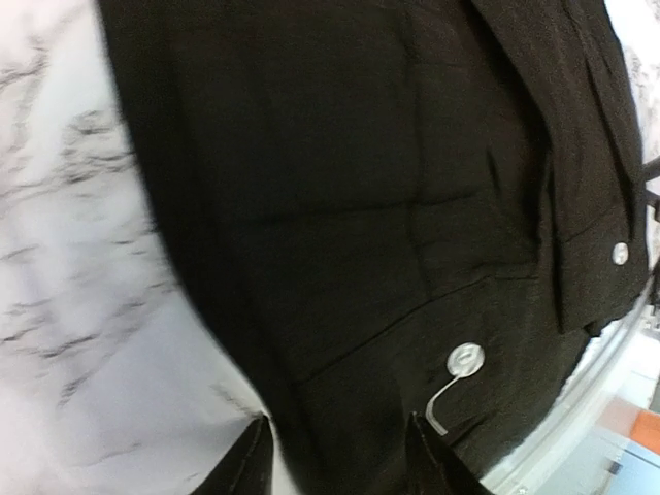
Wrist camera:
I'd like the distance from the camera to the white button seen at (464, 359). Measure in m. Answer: 0.13
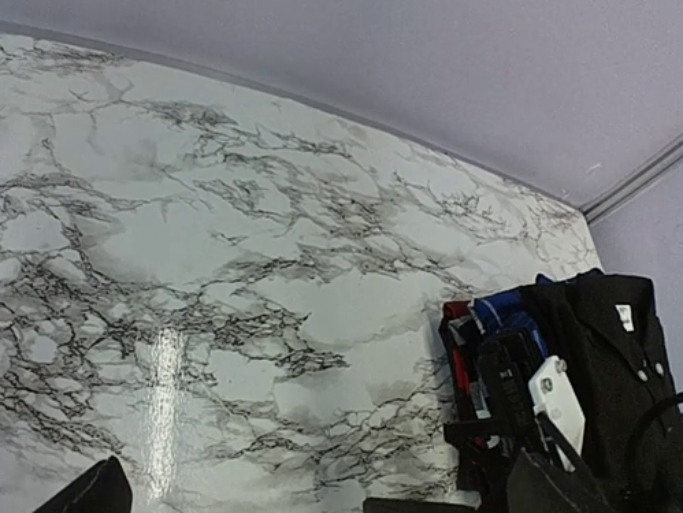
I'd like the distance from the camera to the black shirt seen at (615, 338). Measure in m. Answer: 0.36
